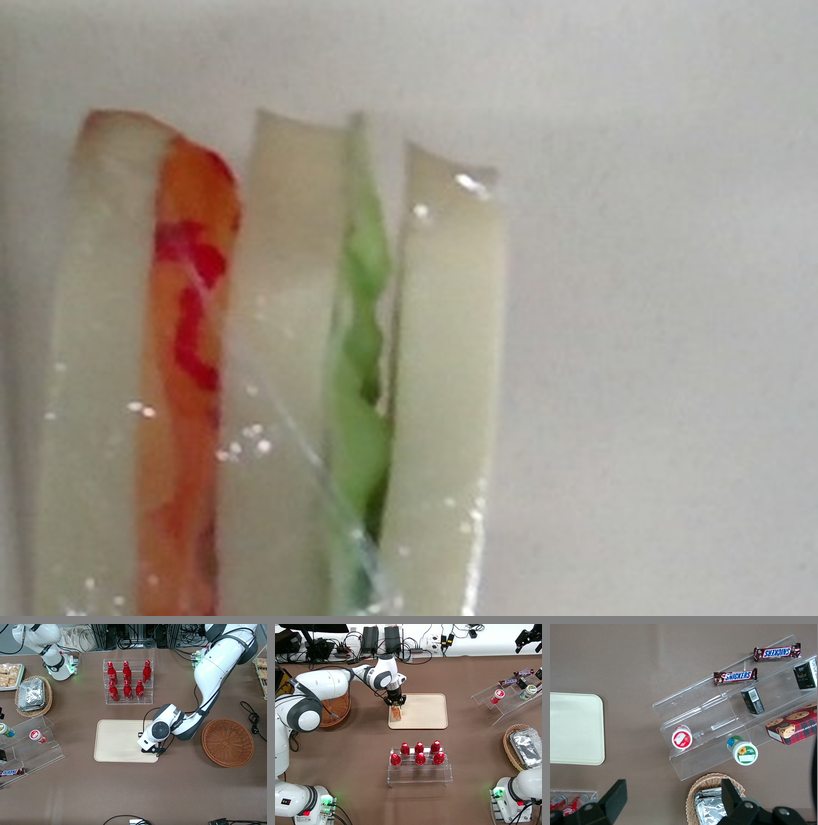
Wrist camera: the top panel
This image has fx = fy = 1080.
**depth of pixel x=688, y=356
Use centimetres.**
19.8 cm

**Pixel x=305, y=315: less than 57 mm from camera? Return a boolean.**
False

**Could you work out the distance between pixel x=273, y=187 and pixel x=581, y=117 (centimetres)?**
7.2 cm

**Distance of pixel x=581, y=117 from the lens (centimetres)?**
18.2 cm

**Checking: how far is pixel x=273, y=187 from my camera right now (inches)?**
5.0 in

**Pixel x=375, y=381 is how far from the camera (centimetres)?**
12.0 cm

